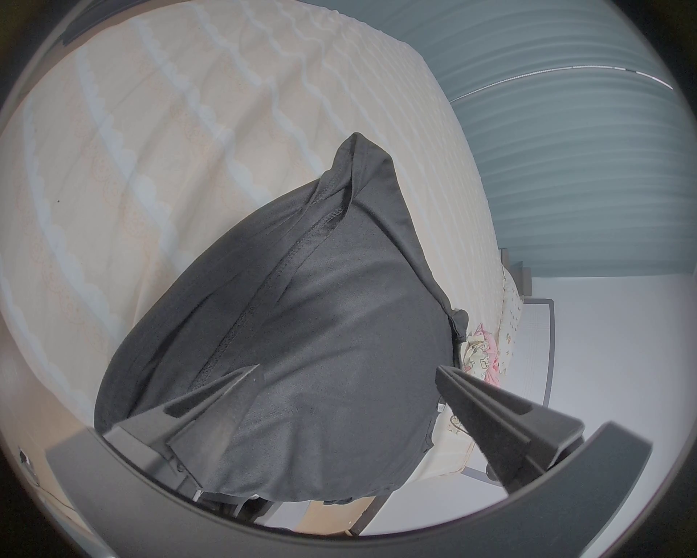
**Question:** The spot at pixel (428, 201) — depth (mm)?
**Answer:** About 335 mm from the camera.

**Question:** Pick the farther one: the spot at pixel (319, 137) or the spot at pixel (420, 137).
**Answer:** The spot at pixel (420, 137) is farther.

**Question:** Seen from the camera, which is farther off, the spot at pixel (363, 447) or the spot at pixel (454, 137)?
**Answer:** The spot at pixel (454, 137) is farther.

**Question:** I wonder if the spot at pixel (441, 211) is further away from the camera than the spot at pixel (398, 192).
**Answer:** Yes.

